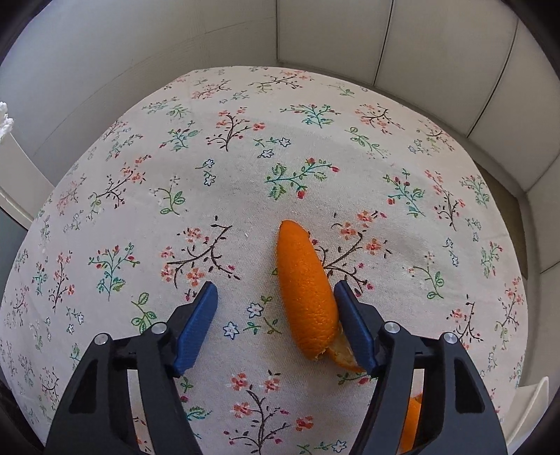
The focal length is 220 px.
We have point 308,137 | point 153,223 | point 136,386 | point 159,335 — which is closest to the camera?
point 159,335

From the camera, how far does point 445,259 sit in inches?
4.85

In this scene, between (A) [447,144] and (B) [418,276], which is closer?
(B) [418,276]

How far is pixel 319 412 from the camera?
87 mm

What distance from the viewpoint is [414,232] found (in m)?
0.131

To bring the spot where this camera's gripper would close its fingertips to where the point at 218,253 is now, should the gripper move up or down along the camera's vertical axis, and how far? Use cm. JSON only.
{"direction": "up", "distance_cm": 2.3}

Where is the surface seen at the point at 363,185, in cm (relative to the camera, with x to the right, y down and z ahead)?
(6.4, -3.3, 14.4)

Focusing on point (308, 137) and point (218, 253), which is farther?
point (308, 137)

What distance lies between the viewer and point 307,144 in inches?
6.28

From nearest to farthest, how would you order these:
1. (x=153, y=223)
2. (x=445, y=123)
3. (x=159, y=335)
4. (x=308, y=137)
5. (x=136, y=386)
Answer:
(x=159, y=335)
(x=136, y=386)
(x=153, y=223)
(x=308, y=137)
(x=445, y=123)

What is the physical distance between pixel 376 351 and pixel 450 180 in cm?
18.9

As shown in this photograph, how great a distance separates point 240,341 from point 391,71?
81.6 cm

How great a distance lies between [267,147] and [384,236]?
107 millimetres

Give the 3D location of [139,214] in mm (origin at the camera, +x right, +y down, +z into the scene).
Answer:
(-107, -13, 144)

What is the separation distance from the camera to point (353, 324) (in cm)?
8.3

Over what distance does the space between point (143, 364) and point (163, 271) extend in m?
0.081

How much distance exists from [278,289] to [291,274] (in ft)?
0.069

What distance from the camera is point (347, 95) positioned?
19.7 cm

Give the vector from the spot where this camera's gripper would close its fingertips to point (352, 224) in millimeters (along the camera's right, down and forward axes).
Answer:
(49, -41, 4)

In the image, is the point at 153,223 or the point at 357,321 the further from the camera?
the point at 153,223

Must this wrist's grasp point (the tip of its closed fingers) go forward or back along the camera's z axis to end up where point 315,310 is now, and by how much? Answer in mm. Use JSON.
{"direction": "back", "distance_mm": 36}

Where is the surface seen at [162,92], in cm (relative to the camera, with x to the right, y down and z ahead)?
(-16.9, -20.7, 23.8)

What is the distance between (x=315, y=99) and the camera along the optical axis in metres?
0.191

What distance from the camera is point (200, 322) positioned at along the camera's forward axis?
0.288 feet

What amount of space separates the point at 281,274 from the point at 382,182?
10.5 centimetres

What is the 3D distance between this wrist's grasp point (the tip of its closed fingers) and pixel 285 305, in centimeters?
2.8

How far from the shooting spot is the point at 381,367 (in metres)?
0.058
